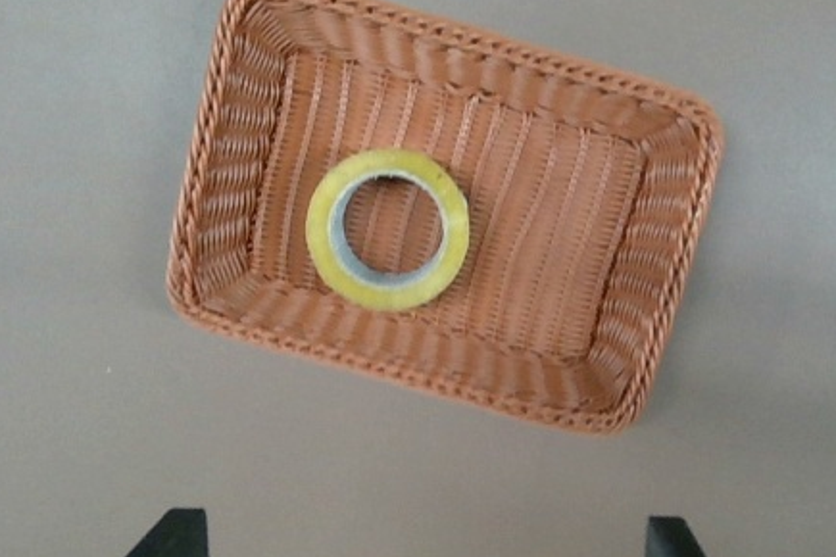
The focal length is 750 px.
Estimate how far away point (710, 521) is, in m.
0.60
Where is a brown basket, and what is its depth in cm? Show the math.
Position in the image: (581, 162)
Opposite edges: (195, 137), (686, 274)
Apparent span = sqrt((686 - 195)^2 + (274 - 137)^2) = 510 px
True span: about 34.3 cm
Distance from the camera = focal length * true span / apparent span = 750 * 34.3 / 510 = 50.4 cm
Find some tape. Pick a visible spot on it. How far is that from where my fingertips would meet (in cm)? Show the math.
Where the fingertips would meet: pixel (428, 556), depth: about 16.4 cm
Tape: pixel (368, 287), depth: about 51.9 cm
Forward = object depth - fingertip depth = 51.9 - 16.4 = 35.5 cm
Right of the fingertips: about -6.4 cm
Down from the fingertips: about -5.4 cm
Straight-line distance = sqrt(forward^2 + right^2 + down^2) = sqrt(35.5^2 + (-6.4)^2 + (-5.4)^2) = 36.5 cm
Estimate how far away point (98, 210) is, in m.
0.56
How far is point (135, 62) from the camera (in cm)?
54.9
